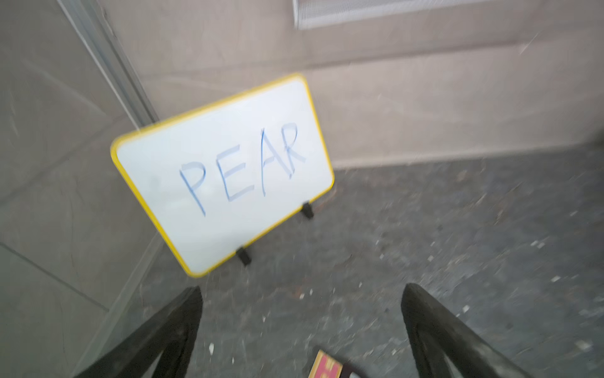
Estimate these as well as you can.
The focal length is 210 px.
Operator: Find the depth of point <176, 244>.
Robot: Roughly 303 millimeters from the viewpoint.
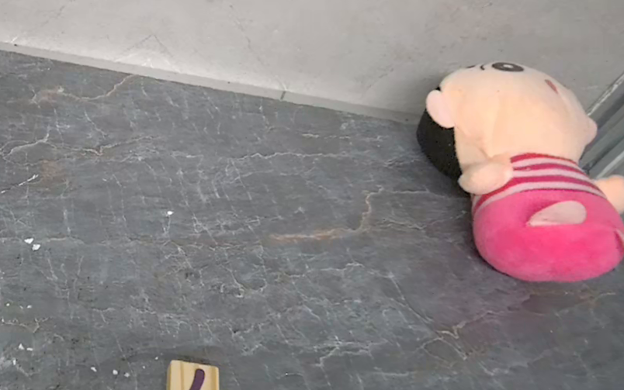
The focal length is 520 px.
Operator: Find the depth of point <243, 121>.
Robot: Roughly 496 millimeters from the viewpoint.
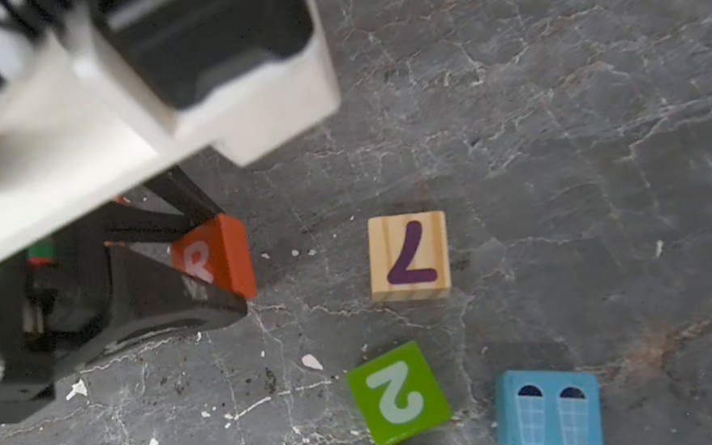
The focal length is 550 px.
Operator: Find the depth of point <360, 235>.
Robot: Roughly 246 millimeters from the viewpoint.
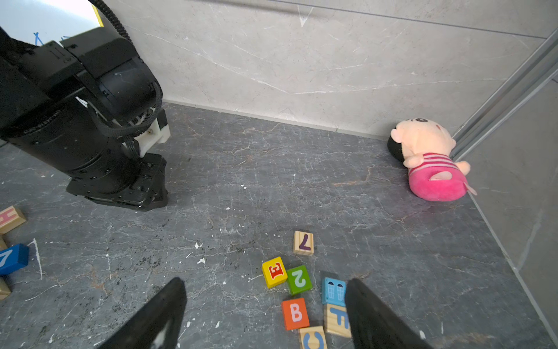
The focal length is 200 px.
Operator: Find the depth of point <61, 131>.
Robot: Roughly 162 millimeters from the viewpoint.
